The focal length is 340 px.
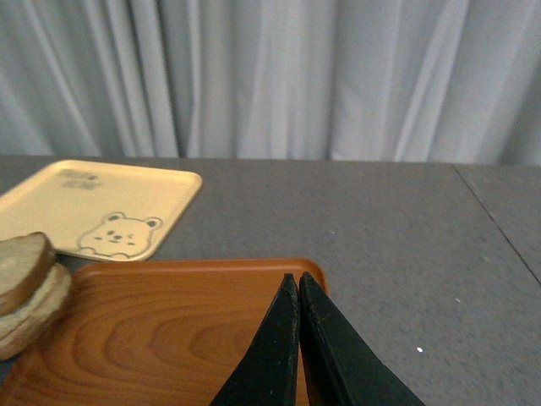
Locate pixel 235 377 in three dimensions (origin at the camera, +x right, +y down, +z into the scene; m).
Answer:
(-0.006, 0.031, 0.062)

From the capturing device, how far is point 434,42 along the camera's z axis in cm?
49.1

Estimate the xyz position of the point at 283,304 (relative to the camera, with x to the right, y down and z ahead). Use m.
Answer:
(0.003, 0.024, 0.082)

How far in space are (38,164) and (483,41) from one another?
811mm

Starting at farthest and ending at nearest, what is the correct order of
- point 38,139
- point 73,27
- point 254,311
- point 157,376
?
point 38,139
point 73,27
point 254,311
point 157,376

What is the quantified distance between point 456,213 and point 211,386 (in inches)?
16.78

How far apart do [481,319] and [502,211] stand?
23.4cm

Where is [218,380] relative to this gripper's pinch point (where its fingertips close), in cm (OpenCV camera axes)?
(-5.6, 13.6, 20.6)

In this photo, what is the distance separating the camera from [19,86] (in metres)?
0.621

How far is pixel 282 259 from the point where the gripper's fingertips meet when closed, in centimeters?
31.9

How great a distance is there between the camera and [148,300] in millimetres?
381

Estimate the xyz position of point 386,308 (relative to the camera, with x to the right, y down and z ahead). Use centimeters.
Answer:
(12.8, 11.2, 37.0)

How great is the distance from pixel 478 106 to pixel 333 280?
1.315ft

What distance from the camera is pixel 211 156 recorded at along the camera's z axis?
679 millimetres

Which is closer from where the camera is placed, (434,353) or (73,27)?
(434,353)

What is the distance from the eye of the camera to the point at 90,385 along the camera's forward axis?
0.998 feet

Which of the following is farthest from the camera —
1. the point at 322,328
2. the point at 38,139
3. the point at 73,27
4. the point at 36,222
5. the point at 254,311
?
the point at 38,139

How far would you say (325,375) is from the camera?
70 millimetres

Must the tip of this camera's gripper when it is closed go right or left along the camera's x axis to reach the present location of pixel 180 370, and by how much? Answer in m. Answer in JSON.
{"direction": "left", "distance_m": 0.093}

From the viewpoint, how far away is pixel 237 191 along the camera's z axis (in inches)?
22.36

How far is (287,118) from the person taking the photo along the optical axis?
0.610 m

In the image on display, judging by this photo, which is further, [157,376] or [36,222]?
[36,222]

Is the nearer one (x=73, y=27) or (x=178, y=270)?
(x=178, y=270)

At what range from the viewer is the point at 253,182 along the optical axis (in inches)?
23.36

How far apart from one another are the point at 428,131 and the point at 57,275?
23.17 inches

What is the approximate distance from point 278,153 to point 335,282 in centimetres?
32.2

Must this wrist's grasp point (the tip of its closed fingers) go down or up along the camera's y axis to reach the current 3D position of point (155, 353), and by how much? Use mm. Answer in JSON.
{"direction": "down", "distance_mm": 122}
